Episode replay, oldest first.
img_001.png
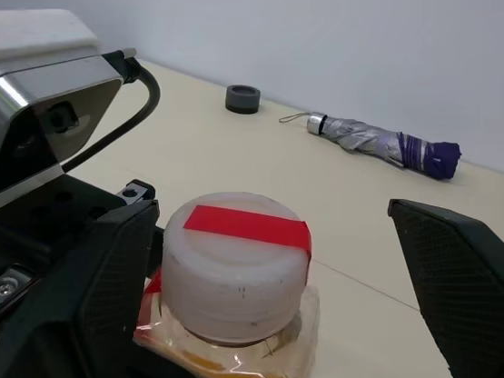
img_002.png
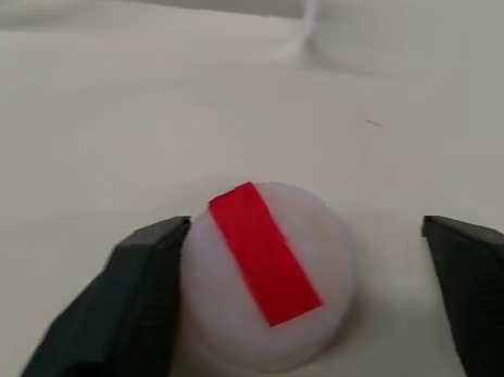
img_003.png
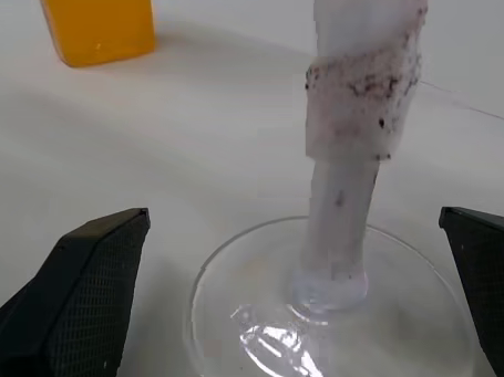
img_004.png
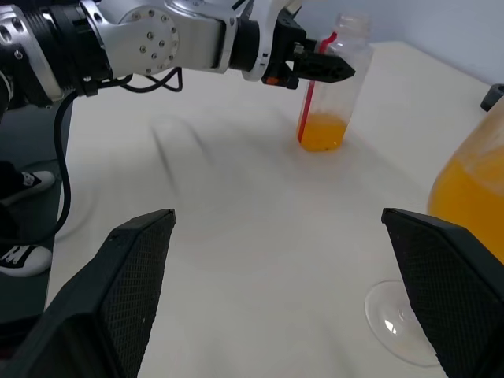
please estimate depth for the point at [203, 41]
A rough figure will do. 0.29 meters
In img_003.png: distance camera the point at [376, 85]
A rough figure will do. 0.07 meters
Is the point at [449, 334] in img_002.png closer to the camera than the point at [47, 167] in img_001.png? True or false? true
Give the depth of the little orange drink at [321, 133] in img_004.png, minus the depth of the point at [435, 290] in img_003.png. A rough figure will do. 0.28 meters
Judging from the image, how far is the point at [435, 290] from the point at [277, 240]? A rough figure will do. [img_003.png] 0.04 meters
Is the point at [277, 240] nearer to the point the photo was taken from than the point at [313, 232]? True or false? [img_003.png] false
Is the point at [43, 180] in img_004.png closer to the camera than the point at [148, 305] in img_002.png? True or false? false
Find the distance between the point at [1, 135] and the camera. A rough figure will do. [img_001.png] 0.09 meters
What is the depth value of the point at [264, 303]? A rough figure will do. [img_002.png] 0.08 meters
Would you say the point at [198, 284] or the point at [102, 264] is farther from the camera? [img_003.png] the point at [198, 284]
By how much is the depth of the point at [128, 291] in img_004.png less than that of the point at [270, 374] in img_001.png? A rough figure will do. 0.04 meters
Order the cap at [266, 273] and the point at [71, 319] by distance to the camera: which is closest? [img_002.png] the point at [71, 319]
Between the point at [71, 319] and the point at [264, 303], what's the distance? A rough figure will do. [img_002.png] 0.03 meters
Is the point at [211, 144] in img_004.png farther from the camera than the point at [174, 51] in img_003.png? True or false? true
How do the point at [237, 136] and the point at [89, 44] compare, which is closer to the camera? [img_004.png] the point at [89, 44]
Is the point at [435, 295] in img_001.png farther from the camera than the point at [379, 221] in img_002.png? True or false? false
